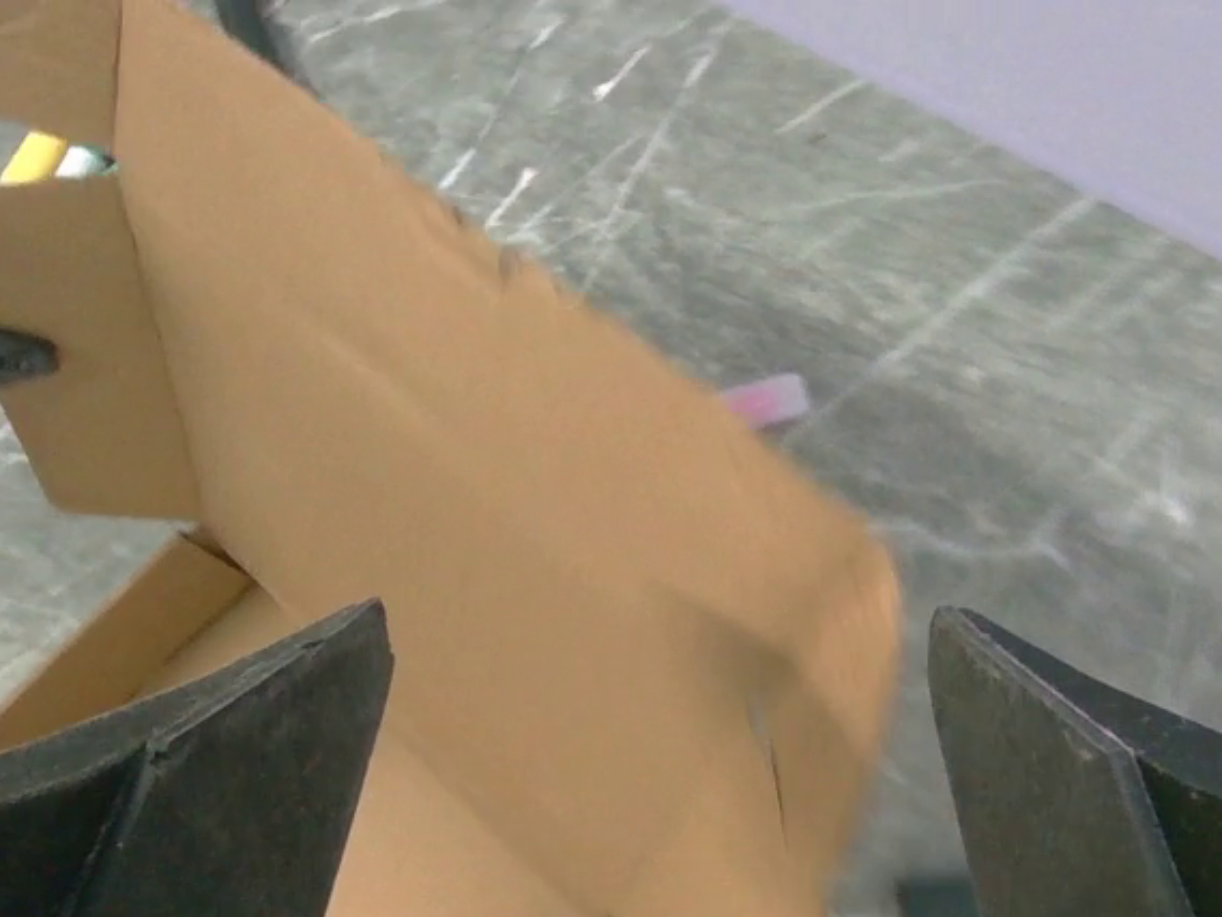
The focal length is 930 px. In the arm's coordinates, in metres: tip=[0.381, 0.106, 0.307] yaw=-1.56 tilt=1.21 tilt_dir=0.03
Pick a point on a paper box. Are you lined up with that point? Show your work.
Paper box: at (340, 391)
Spot straight below the gripper: (723, 768)
Offset right in the image ≈ -0.101 m
Offset up in the image ≈ 0.088 m
Image right, in the arm's axes = (cos(yaw), sin(yaw)) = (cos(-1.56), sin(-1.56)) = (0.011, -1.000)
Image up, in the arm's axes = (-sin(yaw), cos(yaw)) = (1.000, 0.011)
Move = offset right × image right + offset up × image up = -0.101 × (0.011, -1.000) + 0.088 × (1.000, 0.011) = (0.087, 0.102) m
Target = tip + move = (0.381, 0.106) + (0.087, 0.102) = (0.468, 0.208) m
Length of the move = √(0.087² + 0.102²) = 0.134 m
Lined up (within 0.02 m)? 0.134 ≥ 0.02, so no
